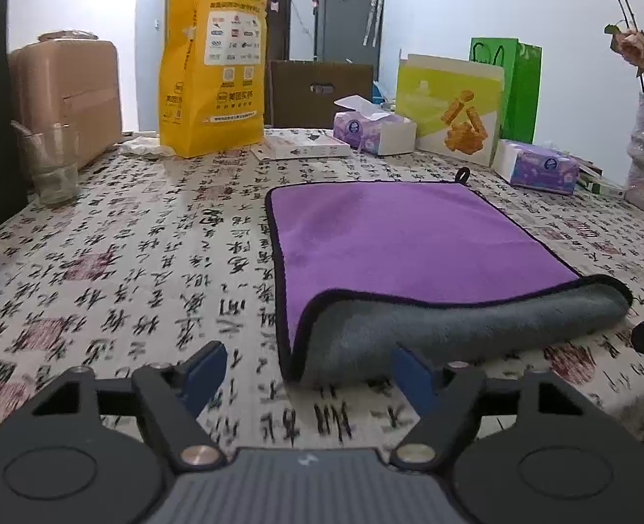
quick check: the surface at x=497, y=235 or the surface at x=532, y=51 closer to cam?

The surface at x=497, y=235

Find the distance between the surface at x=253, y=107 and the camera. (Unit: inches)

24.6 inches

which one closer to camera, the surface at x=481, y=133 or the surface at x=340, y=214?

The surface at x=340, y=214

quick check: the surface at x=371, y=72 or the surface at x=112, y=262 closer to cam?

The surface at x=112, y=262

